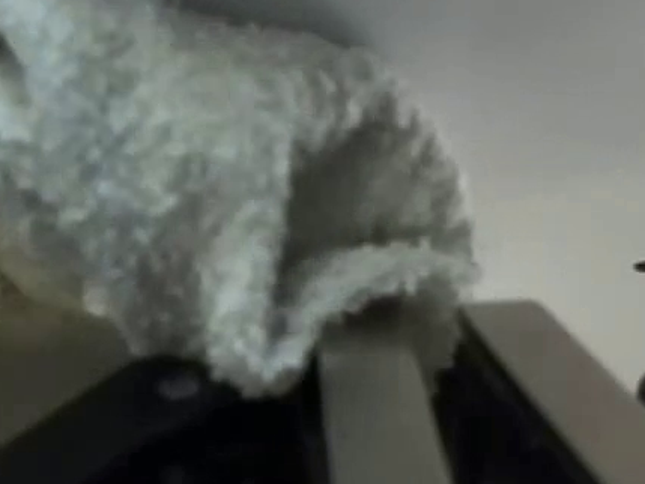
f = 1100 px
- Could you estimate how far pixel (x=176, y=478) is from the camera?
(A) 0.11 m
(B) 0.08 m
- A
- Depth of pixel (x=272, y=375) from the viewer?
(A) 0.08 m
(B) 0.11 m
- B
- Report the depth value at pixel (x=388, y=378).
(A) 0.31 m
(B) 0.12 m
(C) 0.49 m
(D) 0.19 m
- B
